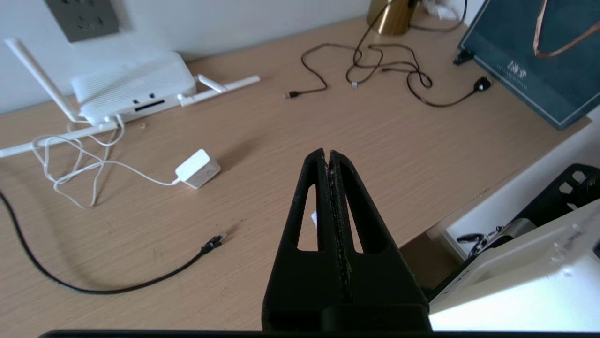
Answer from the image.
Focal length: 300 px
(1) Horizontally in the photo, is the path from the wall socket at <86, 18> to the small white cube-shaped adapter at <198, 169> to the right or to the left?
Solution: Right.
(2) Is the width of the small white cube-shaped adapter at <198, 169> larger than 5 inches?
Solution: No.
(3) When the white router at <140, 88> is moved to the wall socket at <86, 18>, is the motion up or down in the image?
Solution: Up.
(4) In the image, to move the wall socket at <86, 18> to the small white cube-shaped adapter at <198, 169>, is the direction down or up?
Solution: Down.
